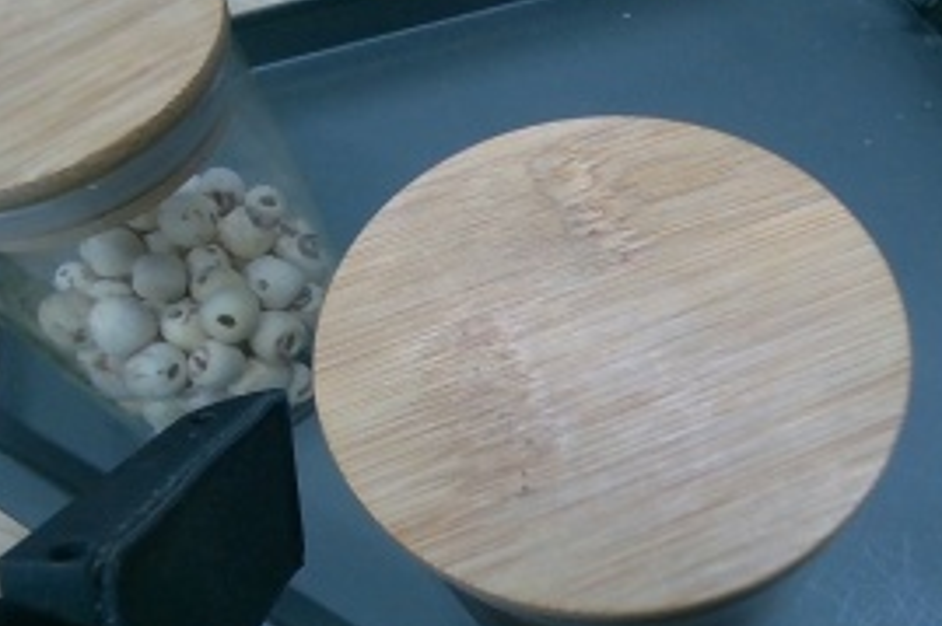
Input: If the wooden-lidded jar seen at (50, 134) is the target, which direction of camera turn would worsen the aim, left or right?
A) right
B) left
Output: A)
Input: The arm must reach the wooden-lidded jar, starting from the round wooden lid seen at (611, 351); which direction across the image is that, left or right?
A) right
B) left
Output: B)
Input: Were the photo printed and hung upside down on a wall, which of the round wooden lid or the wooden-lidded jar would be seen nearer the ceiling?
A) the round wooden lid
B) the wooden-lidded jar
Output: A)
